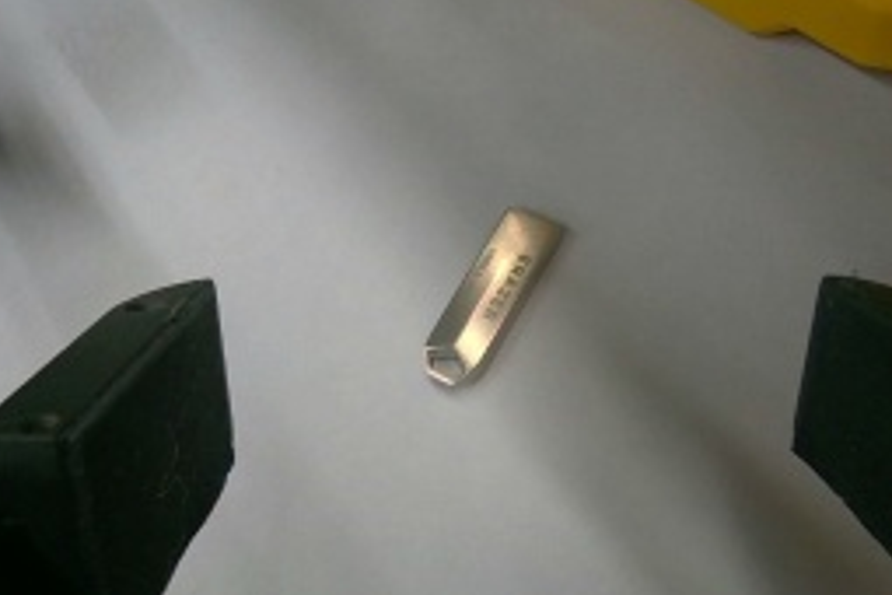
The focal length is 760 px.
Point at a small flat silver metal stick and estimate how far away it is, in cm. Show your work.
Location: (498, 295)
Edges: (438, 384), (538, 216)
Apparent size = sqrt((538 - 438)^2 + (384 - 216)^2) = 196 px
Real size ≈ 4.0 cm
Depth = focal length * real size / apparent size = 760 * 4.0 / 196 = 15.5 cm
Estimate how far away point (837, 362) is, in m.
0.094
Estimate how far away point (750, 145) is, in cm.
14.9
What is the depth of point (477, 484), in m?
0.140
